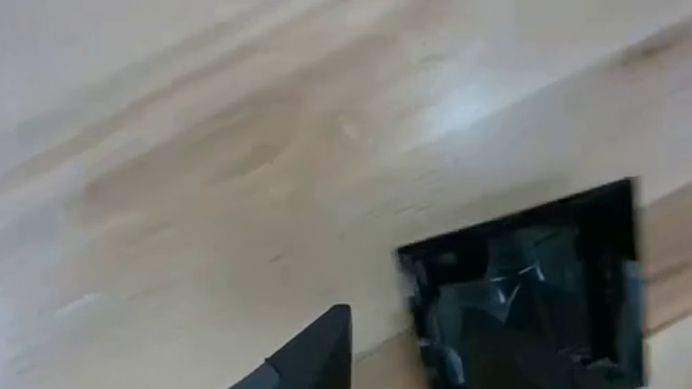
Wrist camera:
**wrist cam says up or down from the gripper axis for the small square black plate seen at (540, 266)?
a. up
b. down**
a.

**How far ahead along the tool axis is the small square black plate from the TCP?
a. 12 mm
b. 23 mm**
a.

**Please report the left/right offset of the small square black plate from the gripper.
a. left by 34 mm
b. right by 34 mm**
b.

